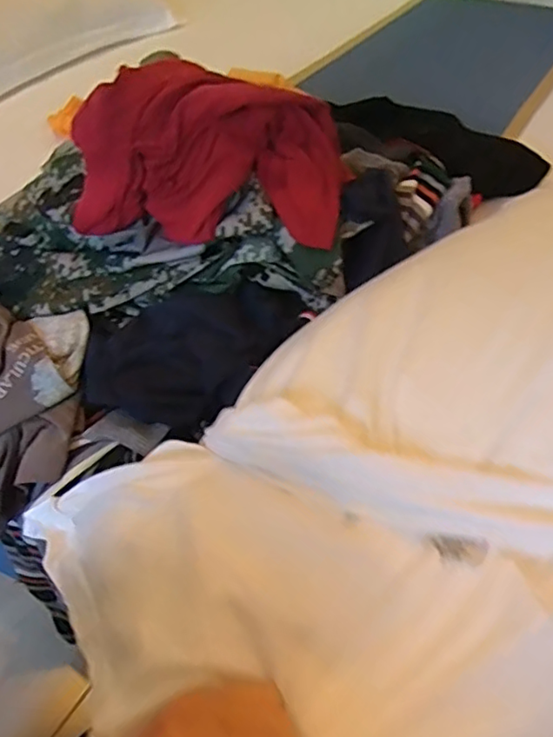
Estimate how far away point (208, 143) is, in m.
0.535
